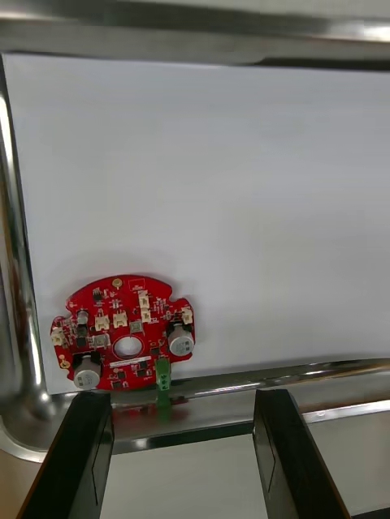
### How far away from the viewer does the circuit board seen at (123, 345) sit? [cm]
About 21.2 centimetres.

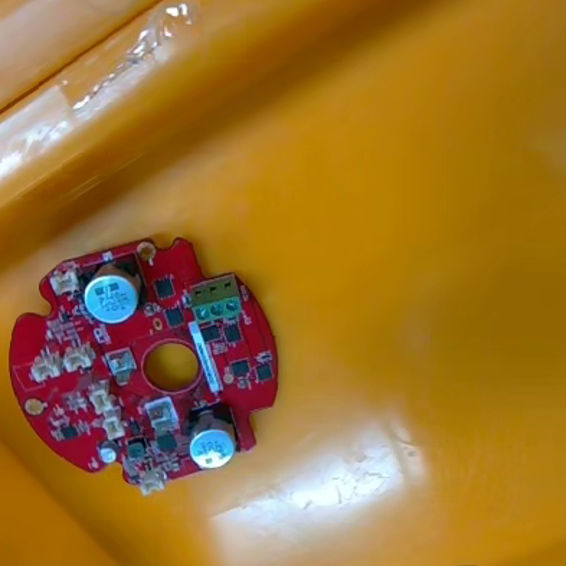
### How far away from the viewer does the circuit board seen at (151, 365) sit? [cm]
About 20.1 centimetres.

